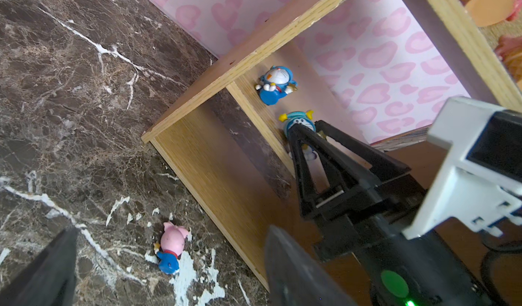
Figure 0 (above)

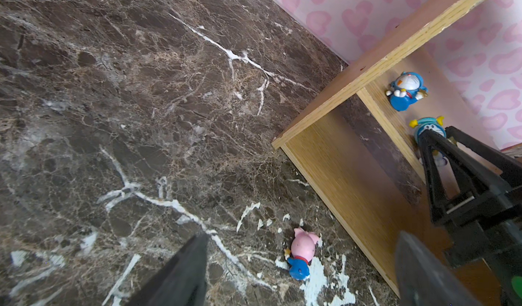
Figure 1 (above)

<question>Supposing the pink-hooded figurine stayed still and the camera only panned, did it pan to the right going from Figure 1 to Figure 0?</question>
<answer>yes</answer>
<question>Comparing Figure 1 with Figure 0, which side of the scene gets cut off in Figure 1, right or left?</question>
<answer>right</answer>
